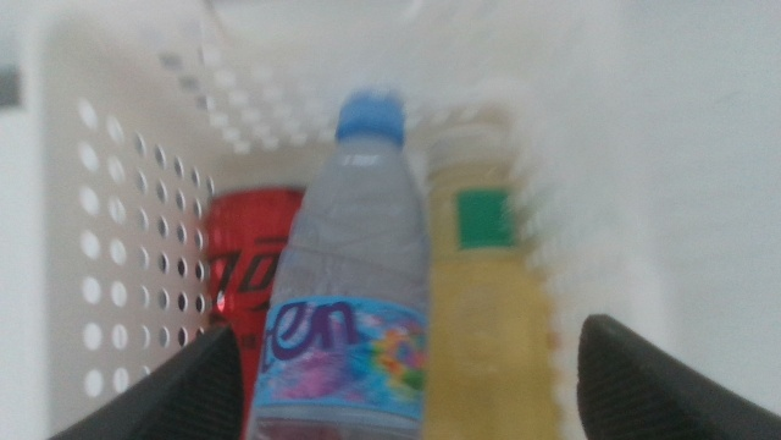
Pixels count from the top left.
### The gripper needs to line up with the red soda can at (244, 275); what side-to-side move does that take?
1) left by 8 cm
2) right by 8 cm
1

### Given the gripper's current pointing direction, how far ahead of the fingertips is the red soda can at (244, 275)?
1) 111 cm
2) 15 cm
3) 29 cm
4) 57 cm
2

